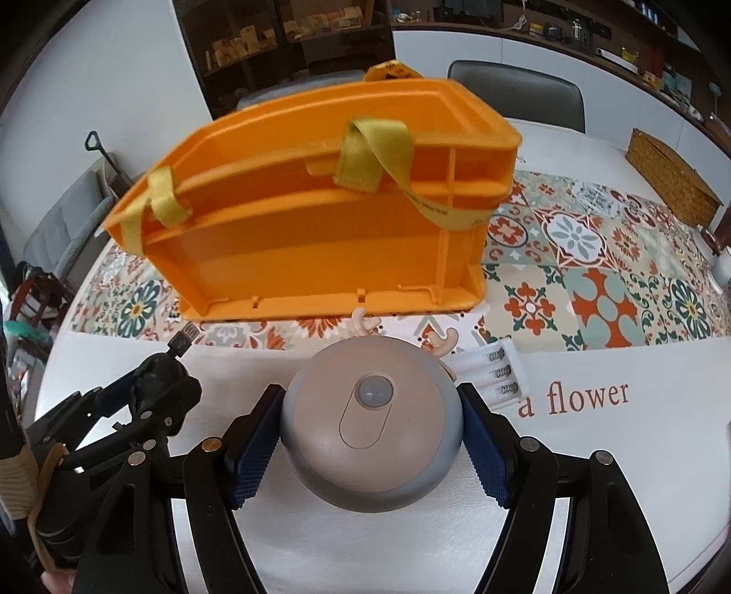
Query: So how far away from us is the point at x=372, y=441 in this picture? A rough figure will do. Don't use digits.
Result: Nine centimetres
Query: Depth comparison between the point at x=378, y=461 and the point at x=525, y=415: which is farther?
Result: The point at x=525, y=415
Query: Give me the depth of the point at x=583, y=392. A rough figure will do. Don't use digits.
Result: Seventeen centimetres
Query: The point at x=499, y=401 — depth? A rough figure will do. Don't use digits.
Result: Seventeen centimetres
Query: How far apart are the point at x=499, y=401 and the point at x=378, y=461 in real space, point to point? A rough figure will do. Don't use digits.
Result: Twelve centimetres
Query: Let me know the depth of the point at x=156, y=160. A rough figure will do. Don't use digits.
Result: One hundred thirty-one centimetres
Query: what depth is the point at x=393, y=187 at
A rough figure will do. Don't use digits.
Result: Thirteen centimetres
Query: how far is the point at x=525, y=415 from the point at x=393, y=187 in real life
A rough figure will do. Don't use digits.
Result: Seventeen centimetres
